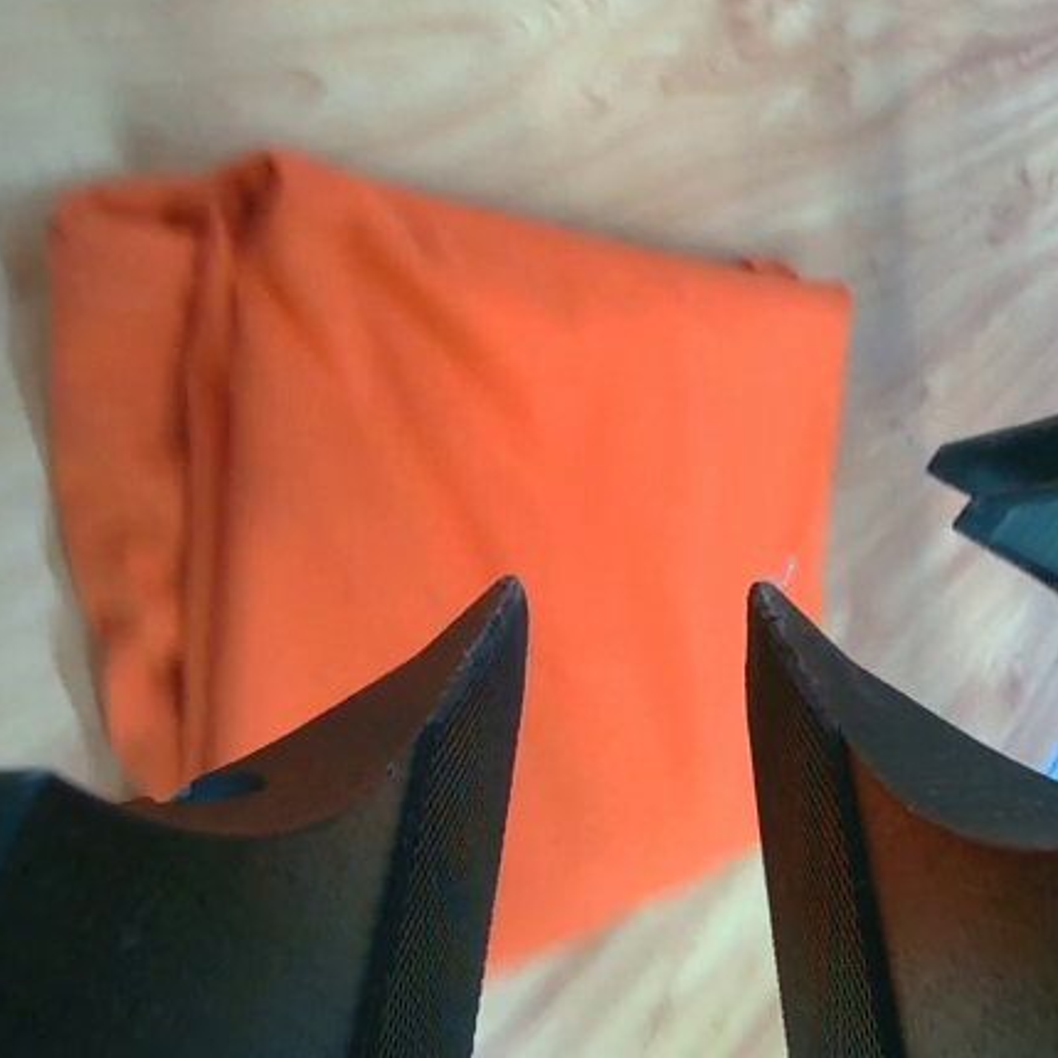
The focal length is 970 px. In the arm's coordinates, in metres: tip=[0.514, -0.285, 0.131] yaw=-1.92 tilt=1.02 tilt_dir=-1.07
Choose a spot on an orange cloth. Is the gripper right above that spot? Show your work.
Orange cloth: pixel (353, 403)
Spot straight below the gripper: (356, 523)
Offset right in the picture: about 0.000 m
Offset up in the picture: about 0.026 m
Picture right, in the arm's axes = (cos(yaw), sin(yaw)) = (cos(-1.92), sin(-1.92)) = (-0.342, -0.940)
Picture up, in the arm's axes = (-sin(yaw), cos(yaw)) = (0.940, -0.342)
Move = offset right * picture right + offset up * picture up = 0.000 * (-0.342, -0.940) + 0.026 * (0.940, -0.342) = (0.024, -0.009) m
Goal = tip + move = (0.514, -0.285) + (0.024, -0.009) = (0.538, -0.294) m
Distance to move = sqrt(0.024^2 + (-0.009)^2) = 0.026 m
Lined up (within 0.02 m)? 0.026 >= 0.02, so no
